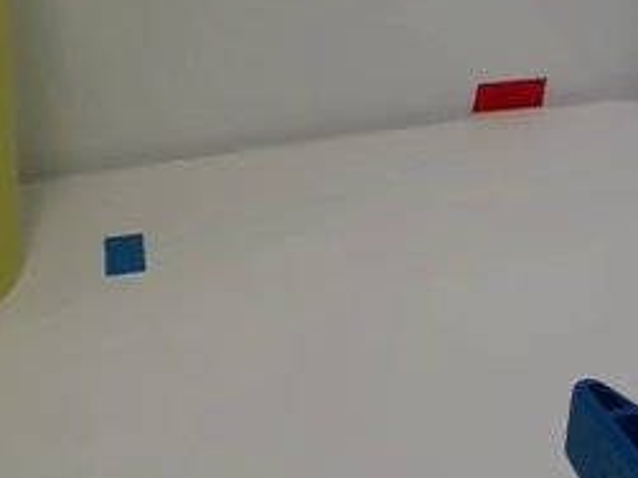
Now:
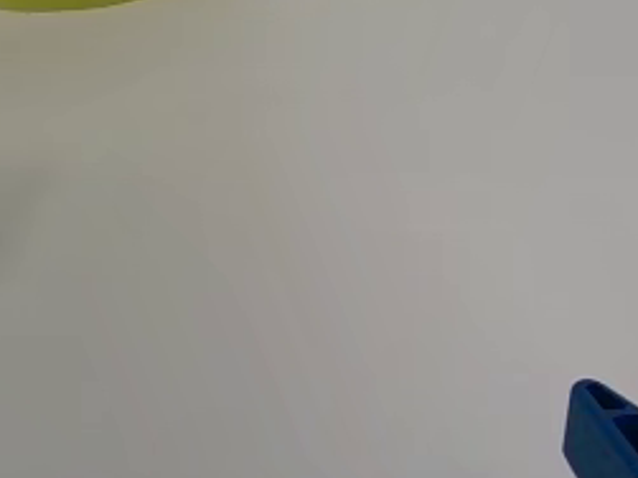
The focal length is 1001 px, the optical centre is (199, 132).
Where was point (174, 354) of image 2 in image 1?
out of view
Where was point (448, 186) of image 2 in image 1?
out of view
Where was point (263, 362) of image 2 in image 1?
out of view
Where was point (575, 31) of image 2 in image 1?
[381, 387]
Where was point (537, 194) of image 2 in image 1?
out of view
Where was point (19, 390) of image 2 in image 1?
out of view
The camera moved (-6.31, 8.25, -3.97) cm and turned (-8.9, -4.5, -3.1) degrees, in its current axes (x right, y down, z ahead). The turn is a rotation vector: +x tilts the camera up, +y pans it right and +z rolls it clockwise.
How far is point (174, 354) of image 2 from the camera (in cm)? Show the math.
Same point in image 1: out of view, so can't triangulate
Depth by eye ≈ 26.6 cm
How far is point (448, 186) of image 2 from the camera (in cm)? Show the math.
Same point in image 1: out of view, so can't triangulate
Depth by eye ≈ 32.3 cm
